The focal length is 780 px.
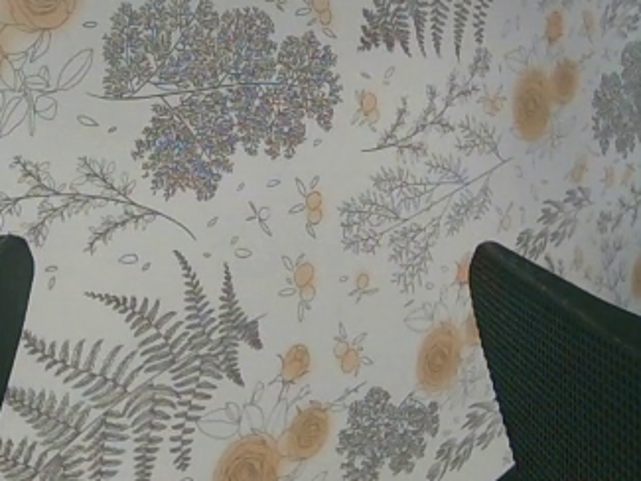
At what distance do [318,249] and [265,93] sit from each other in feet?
0.276

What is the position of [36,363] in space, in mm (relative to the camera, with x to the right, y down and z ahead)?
(-109, 47, 293)

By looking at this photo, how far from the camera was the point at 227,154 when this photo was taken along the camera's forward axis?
1.116 feet

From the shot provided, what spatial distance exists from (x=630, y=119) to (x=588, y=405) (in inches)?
21.50

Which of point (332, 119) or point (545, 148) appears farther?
point (545, 148)

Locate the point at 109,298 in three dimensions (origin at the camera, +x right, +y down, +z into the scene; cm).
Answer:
(-8.5, 2.3, 31.0)

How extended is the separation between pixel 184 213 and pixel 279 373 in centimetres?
10.0

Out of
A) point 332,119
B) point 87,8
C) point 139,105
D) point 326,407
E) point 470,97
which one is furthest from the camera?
point 470,97

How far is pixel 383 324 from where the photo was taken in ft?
1.415

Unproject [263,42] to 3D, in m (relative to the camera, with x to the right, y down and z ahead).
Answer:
(-0.026, -0.090, 0.344)

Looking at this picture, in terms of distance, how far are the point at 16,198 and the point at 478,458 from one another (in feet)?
1.163

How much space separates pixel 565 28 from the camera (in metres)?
0.518

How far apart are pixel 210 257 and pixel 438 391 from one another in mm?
196

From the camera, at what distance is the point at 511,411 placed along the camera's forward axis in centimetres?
13.1

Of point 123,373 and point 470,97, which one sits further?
point 470,97

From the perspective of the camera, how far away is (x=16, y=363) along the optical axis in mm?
287

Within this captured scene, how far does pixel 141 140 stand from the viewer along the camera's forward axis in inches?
12.14

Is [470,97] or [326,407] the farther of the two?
[470,97]

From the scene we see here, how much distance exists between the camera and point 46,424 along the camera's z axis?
0.984 feet

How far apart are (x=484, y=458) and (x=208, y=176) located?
0.294 metres

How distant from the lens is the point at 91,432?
0.315 metres

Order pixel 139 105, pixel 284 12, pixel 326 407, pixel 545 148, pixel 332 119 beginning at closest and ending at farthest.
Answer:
1. pixel 139 105
2. pixel 284 12
3. pixel 332 119
4. pixel 326 407
5. pixel 545 148

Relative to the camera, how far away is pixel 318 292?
1.288ft
